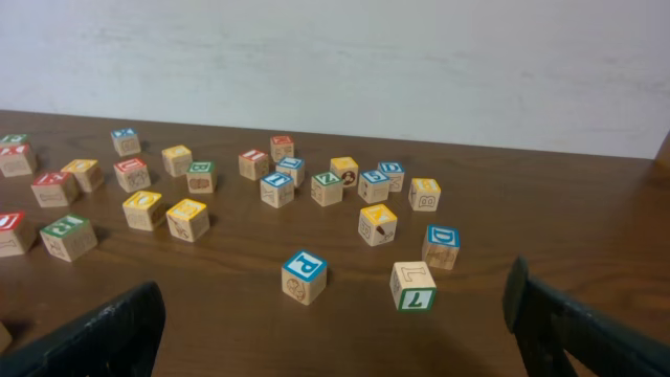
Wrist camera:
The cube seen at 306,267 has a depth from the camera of 29 centimetres.
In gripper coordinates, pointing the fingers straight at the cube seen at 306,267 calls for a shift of 2 centimetres to the left and 11 centimetres down.
